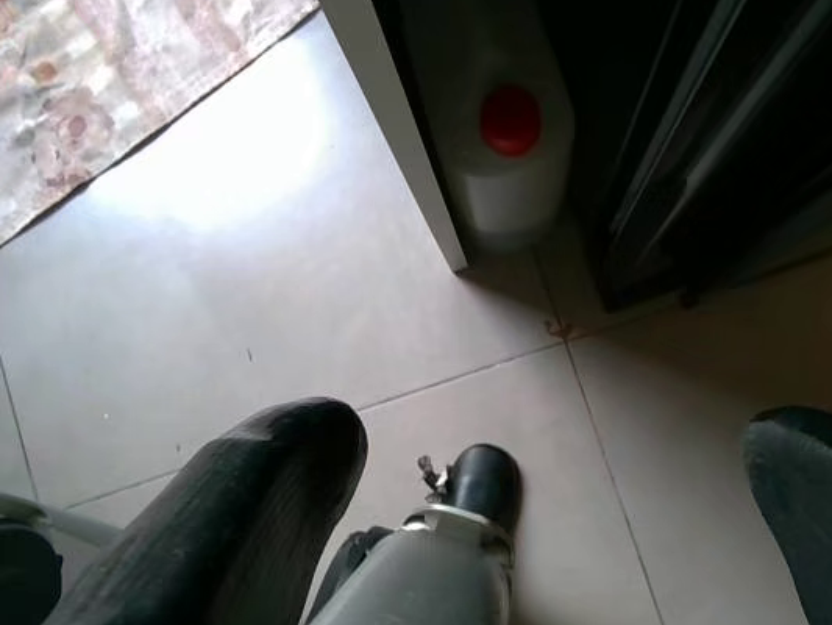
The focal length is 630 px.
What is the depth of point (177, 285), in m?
0.688
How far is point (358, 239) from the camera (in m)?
0.677
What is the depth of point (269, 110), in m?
0.695
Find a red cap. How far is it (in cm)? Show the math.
Position in the image: (500, 130)
Edges: (510, 83), (510, 157)
Apparent span = 157 - 83 = 74 px
True span ≈ 4.9 cm
Depth = focal length · true span / apparent span = 630 · 4.9 / 74 = 41.7 cm
